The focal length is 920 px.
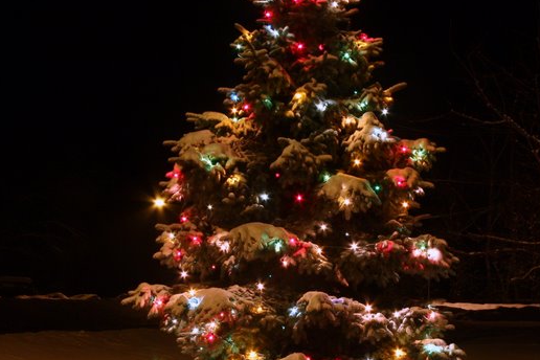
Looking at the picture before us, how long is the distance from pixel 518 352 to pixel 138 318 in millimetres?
10966

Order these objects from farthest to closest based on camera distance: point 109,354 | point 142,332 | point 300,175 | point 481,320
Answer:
point 481,320 → point 142,332 → point 109,354 → point 300,175

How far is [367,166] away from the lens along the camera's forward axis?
12.2m

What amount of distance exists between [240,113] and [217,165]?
1.23 metres

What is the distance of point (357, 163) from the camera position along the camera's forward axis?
12.1 metres

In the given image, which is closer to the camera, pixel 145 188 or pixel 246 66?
pixel 246 66

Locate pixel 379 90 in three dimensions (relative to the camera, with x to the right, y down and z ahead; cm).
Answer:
(148, -121, 1247)

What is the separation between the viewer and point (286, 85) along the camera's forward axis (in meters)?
12.3

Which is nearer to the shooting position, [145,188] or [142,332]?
[142,332]

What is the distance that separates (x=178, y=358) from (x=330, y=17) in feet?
33.2

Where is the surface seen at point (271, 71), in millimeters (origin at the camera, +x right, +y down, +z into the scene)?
(22, -1424, 12157)

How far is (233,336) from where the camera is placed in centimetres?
1151

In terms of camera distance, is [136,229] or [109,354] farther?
[136,229]

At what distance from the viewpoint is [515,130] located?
1425 cm

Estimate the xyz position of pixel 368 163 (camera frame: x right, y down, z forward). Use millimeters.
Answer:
(1312, -215, 12184)

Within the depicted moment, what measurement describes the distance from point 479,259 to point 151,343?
2022cm

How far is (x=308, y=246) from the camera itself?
11366mm

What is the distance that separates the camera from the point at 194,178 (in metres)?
11.9

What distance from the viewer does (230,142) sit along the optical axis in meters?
12.3

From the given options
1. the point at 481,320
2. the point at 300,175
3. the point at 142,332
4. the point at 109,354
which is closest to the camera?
the point at 300,175

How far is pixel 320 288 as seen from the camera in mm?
11980

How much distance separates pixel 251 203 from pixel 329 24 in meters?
2.71

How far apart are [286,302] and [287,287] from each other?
288 millimetres
